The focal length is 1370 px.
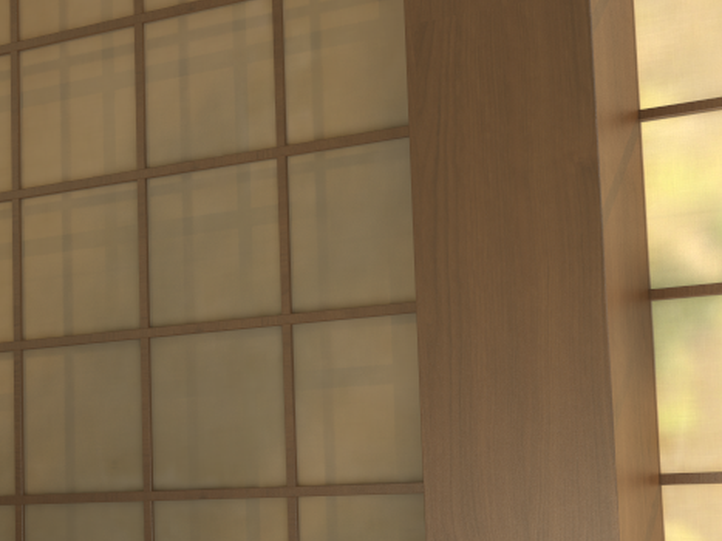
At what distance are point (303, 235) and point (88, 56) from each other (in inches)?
20.3

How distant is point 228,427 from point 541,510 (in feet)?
1.80

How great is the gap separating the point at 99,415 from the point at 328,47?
67 centimetres

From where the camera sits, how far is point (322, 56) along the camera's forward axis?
79.8 inches

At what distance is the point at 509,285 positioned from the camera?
175 centimetres

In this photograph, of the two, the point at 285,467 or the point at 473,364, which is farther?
the point at 285,467

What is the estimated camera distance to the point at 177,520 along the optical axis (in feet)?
6.75

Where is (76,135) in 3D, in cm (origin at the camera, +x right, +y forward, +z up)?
(-46, 223, 22)

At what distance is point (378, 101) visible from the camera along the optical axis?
1976 mm

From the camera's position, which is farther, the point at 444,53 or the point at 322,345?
the point at 322,345

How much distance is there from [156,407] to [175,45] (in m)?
0.56

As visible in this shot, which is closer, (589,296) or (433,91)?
(589,296)

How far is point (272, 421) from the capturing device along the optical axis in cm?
200

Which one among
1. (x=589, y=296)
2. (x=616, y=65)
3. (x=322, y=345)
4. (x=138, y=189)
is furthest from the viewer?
(x=138, y=189)

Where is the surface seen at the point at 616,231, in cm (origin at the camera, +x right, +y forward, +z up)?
(33, 175, 5)

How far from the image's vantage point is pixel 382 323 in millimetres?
1932

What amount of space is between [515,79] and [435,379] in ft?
1.31

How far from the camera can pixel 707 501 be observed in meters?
1.80

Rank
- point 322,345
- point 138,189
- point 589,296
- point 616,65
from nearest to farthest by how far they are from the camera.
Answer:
point 589,296 → point 616,65 → point 322,345 → point 138,189

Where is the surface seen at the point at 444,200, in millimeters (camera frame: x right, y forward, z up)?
(110, 1805, 92)

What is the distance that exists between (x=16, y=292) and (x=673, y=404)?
108 cm

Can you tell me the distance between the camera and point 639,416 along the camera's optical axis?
1764 millimetres

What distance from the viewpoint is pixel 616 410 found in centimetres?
168
